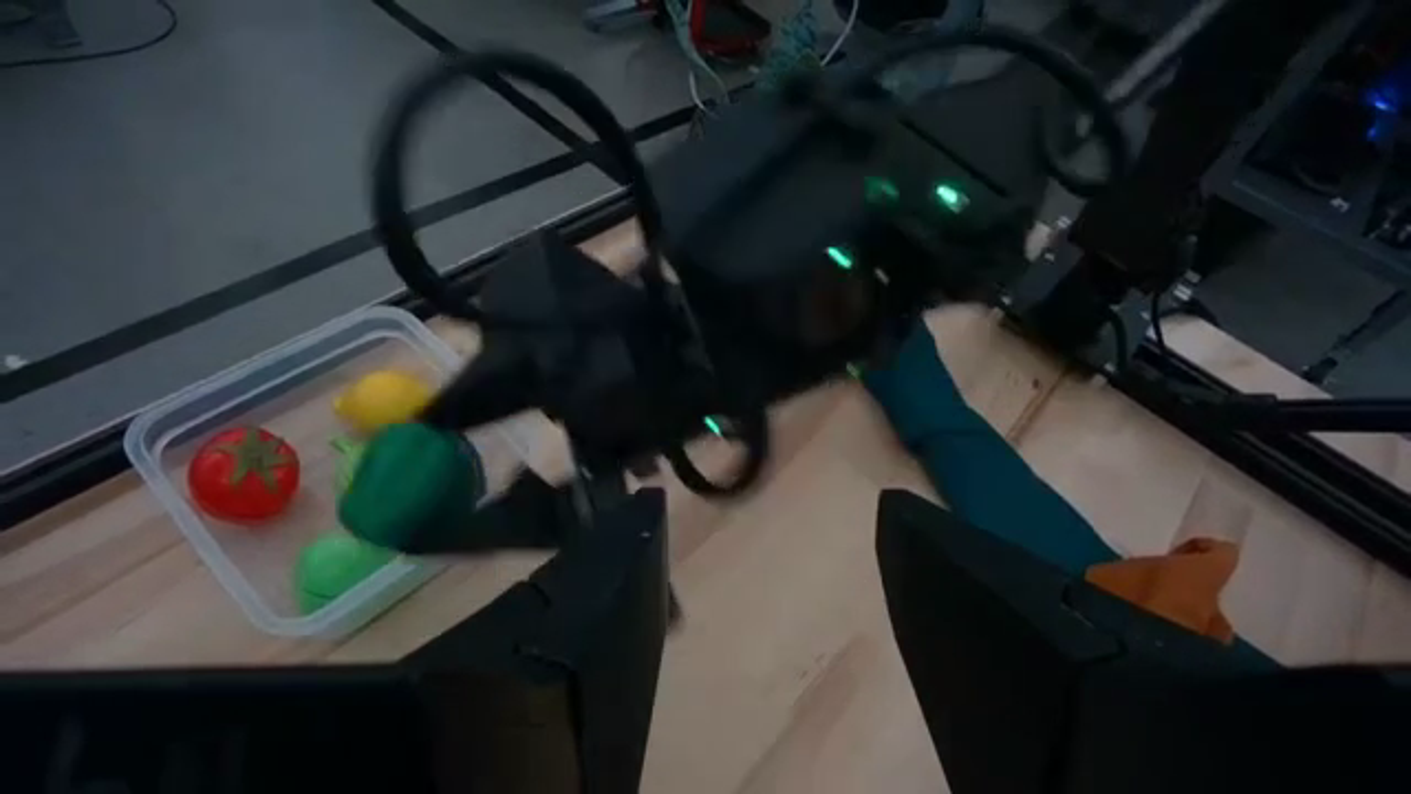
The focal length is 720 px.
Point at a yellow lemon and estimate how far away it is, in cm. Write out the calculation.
Pixel: (380, 404)
Endpoints: (355, 427), (408, 374)
Apparent size = √((408 − 355)² + (427 − 374)²) = 75 px
True size ≈ 4.7 cm
Distance from the camera = focal length × true size ÷ apparent size = 720 × 4.7 ÷ 75 = 45.1 cm
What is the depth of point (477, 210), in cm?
199.4
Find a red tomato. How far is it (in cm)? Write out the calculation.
Pixel: (243, 473)
Endpoints: (243, 428), (243, 521)
Apparent size = 521 − 428 = 93 px
True size ≈ 5.3 cm
Distance from the camera = focal length × true size ÷ apparent size = 720 × 5.3 ÷ 93 = 41.0 cm
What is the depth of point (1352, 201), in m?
2.226
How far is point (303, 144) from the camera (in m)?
2.036
